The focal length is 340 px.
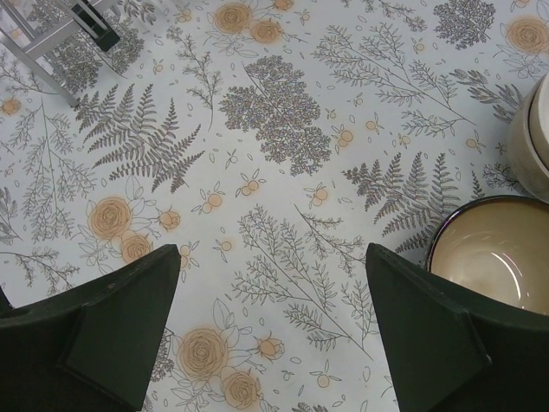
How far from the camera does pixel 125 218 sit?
0.306m

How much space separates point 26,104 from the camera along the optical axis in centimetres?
34.9

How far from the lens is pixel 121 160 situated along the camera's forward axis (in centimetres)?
32.2

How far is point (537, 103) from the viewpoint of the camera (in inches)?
8.48

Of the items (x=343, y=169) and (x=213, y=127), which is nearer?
(x=343, y=169)

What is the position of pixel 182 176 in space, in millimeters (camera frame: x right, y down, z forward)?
(-84, -27, 312)

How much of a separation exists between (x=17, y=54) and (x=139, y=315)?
0.299m

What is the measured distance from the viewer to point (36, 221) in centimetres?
31.4

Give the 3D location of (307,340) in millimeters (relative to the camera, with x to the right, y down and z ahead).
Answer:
(26, 106, 266)

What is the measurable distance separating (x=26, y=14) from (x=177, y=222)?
0.311 m

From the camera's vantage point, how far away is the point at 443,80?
0.313 metres

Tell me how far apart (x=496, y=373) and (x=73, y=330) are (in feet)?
0.277

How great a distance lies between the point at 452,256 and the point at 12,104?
44.5 cm

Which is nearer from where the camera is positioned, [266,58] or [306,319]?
[306,319]

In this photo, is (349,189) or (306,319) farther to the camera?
(349,189)

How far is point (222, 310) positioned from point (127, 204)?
13.0 cm

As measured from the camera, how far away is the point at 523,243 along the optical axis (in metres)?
0.238

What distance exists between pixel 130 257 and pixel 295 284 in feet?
0.479

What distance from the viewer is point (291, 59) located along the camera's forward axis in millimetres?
334

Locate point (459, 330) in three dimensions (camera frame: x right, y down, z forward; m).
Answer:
(0.040, 0.027, 0.073)

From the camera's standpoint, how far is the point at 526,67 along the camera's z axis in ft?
1.013
